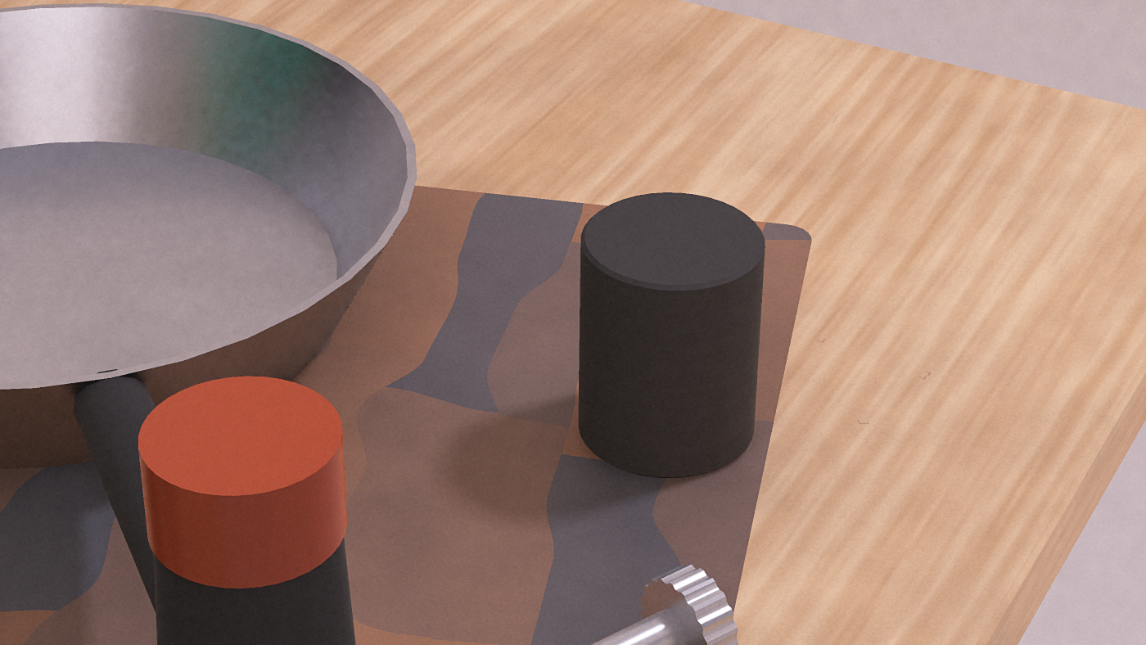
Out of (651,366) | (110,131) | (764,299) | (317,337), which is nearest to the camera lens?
(651,366)

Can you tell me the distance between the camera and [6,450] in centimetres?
74.3

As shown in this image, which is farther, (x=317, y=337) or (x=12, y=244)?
(x=12, y=244)

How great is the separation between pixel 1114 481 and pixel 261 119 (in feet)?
5.069

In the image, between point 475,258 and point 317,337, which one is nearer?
point 317,337

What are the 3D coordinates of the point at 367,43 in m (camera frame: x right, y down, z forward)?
(-0.079, -0.107, 0.983)

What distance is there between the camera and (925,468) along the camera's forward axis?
759 millimetres

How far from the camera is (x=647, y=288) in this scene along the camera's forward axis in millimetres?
716

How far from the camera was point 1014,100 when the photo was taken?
0.950 meters

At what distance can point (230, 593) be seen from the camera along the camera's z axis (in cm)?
37.6

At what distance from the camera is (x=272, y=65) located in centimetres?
88.9

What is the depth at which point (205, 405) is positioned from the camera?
0.383 metres

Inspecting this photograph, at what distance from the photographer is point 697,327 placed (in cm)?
72.3

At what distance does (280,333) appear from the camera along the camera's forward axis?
746 millimetres

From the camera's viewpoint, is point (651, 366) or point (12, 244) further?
point (12, 244)

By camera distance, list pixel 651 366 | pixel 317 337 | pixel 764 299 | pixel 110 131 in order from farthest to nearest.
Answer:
pixel 110 131
pixel 764 299
pixel 317 337
pixel 651 366

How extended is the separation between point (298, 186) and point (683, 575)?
0.265m

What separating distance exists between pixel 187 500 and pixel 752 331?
38.9 centimetres

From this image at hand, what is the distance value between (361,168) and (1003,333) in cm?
21.8

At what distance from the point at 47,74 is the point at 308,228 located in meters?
0.121

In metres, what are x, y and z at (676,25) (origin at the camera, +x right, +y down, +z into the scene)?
(0.040, -0.116, 0.998)

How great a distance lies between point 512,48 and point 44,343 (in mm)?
254

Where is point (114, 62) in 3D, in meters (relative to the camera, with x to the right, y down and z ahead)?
(-0.163, -0.092, 0.907)
